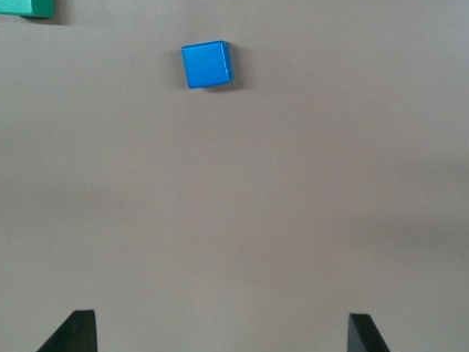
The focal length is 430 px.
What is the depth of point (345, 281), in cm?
61.9
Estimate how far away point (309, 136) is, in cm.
56.6
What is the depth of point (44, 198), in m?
0.614
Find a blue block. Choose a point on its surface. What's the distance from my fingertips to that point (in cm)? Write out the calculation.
Where the fingertips would meet: at (226, 322), depth ≈ 16.4 cm
Blue block: at (206, 60), depth ≈ 50.1 cm
Ahead = object depth − fingertip depth = 50.1 − 16.4 = 33.7 cm
Right of the fingertips ≈ -4.6 cm
Down from the fingertips ≈ -18.4 cm
Distance = √(ahead² + right² + down²) = √(33.7² + (-4.6)² + (-18.4)²) = 38.7 cm
